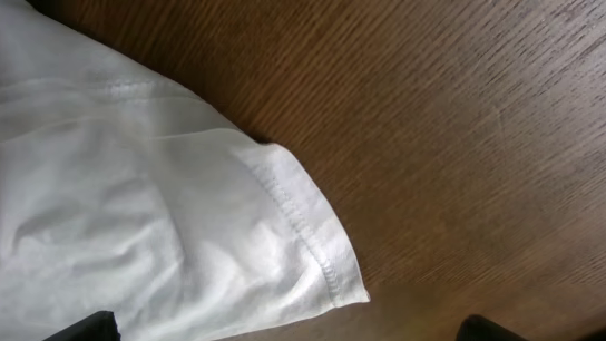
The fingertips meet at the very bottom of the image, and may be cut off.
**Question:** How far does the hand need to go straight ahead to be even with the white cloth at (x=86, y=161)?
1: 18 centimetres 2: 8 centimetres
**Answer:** 2

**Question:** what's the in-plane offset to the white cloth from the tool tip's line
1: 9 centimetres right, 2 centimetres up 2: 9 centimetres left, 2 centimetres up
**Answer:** 2

